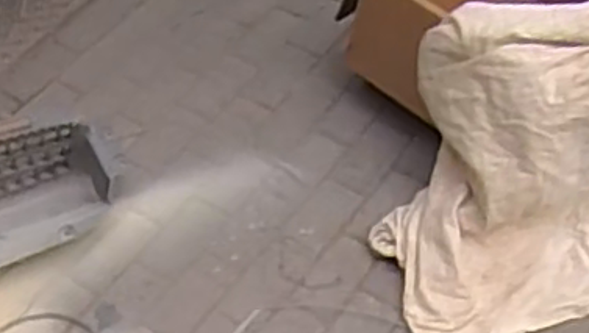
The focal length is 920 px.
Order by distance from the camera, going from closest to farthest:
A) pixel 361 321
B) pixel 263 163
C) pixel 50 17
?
1. pixel 361 321
2. pixel 263 163
3. pixel 50 17

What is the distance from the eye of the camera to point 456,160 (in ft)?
5.847

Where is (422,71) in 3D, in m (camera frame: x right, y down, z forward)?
(0.235, -0.175, 1.745)

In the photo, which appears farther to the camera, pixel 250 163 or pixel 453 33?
pixel 250 163

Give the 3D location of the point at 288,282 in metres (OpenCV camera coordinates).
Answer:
(-0.012, 0.219, 1.741)

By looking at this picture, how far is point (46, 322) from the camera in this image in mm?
1686

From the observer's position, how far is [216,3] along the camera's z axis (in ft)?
7.873

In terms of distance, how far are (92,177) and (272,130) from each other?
40.4 cm

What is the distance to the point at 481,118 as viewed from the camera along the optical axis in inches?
65.60

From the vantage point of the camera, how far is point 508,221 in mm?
1715

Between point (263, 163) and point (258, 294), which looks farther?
point (263, 163)

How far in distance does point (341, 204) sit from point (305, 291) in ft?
0.728

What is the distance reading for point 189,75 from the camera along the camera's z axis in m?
2.109

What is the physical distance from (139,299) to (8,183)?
0.381 m

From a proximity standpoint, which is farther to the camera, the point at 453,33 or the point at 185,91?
the point at 185,91

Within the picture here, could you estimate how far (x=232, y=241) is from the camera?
5.930 feet

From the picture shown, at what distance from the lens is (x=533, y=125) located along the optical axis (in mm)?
1628

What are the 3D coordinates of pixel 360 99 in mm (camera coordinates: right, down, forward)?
(140, -144, 2018)

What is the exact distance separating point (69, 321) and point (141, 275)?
0.163 meters

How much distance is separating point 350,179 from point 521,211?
35.6 cm

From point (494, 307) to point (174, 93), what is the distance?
0.856 metres

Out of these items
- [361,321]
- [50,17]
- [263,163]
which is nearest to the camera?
[361,321]

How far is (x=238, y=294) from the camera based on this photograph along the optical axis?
172.6cm
